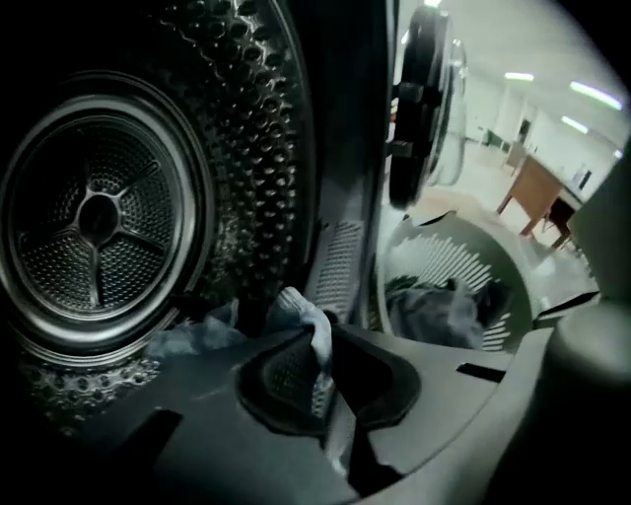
need distance point (356, 256) to point (352, 200)
(Unit: millimeters) Roughly is fine. Don't use digits.
Answer: Seventy-three millimetres.
So how far away from us is point (356, 256) in this picture in millimeters? Roughly is fine. Don't use digits.
Answer: One hundred eighty-three millimetres.
How far away from the viewer does point (364, 154) sit in millimeters? Roughly is fine. Don't use digits.
Answer: One hundred forty-five millimetres.
Who's closer to the camera, point (408, 252) or point (348, 300)?
Answer: Point (348, 300).
For this image, determine the depth of point (312, 275). (Unit: millimeters) Roughly is fine. Don't use digits.
Answer: One hundred sixty-seven millimetres.
am i right that point (352, 200) is further from camera than point (329, 296)
Write 1 for yes and 0 for no.
Answer: 1
I want to know how far point (348, 300) is from point (312, 275). (Unit: millimeters) Roughly is fine. Don't use digits.
Answer: Fifty-two millimetres.
